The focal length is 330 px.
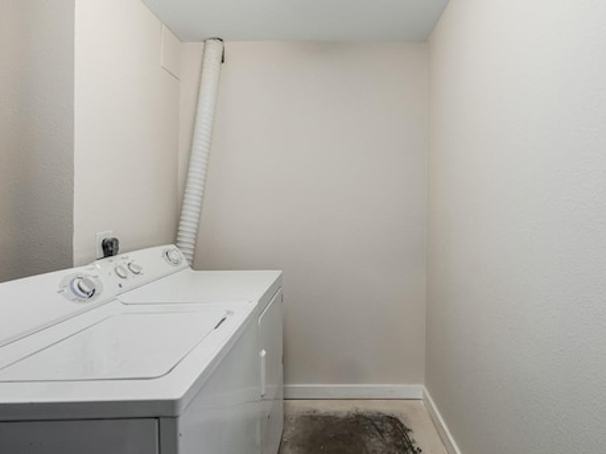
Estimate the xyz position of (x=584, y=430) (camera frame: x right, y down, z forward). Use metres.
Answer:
(0.71, 0.51, 0.77)

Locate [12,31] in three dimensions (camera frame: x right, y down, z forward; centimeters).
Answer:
(-118, -82, 144)

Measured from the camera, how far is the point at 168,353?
0.84m

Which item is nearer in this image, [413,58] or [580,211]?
[580,211]

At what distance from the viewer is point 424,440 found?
1.83 metres

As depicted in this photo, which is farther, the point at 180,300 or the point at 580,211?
the point at 180,300

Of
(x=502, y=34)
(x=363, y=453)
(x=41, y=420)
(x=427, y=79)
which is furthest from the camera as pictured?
(x=427, y=79)

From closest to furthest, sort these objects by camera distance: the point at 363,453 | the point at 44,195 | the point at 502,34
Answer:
the point at 502,34 → the point at 44,195 → the point at 363,453

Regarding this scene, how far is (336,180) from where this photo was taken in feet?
7.22

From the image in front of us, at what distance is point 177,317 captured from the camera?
1.12 m

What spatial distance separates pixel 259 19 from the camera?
1915mm

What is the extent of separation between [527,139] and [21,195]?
195 cm

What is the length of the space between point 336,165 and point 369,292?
2.94ft

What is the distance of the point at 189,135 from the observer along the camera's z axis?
2.31 meters

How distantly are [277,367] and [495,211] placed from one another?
49.6 inches

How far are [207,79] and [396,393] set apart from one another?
95.9 inches

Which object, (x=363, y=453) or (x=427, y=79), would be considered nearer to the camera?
(x=363, y=453)

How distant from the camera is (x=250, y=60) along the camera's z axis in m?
2.22

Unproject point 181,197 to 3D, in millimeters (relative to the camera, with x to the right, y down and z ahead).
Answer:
(-812, -216, 2339)

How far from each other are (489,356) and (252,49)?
2259 millimetres

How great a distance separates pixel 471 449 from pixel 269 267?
1.47 meters

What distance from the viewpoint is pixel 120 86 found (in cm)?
169

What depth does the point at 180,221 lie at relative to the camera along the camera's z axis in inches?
87.1
